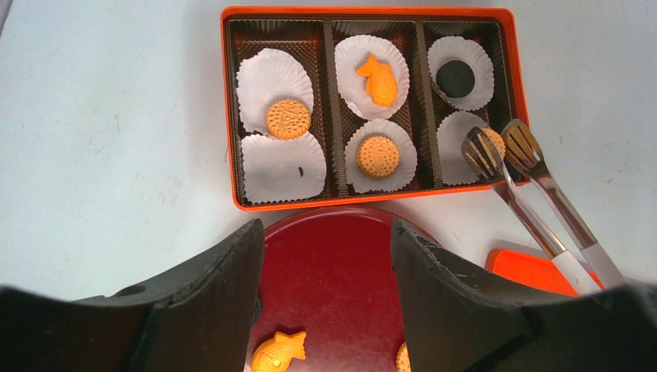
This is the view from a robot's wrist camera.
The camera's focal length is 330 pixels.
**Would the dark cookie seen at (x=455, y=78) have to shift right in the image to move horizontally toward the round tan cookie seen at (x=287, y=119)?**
No.

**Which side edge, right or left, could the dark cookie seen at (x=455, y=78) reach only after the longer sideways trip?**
Left.

